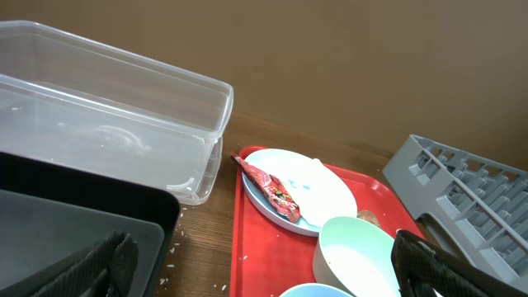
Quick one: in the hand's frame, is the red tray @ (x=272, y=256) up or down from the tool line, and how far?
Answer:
The up/down move of the end effector in its own frame that lines it up with the red tray @ (x=272, y=256) is 170 millimetres down.
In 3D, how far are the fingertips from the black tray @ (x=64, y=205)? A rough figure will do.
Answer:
The straight-line distance between the gripper tips and the black tray @ (x=64, y=205) is 268 millimetres.
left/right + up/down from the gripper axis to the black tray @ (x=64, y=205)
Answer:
The sideways and vertical offset from the gripper's axis to the black tray @ (x=64, y=205) is 202 millimetres left and 98 millimetres down.
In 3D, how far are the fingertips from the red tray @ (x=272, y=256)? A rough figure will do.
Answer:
The straight-line distance between the gripper tips and the red tray @ (x=272, y=256) is 226 millimetres.
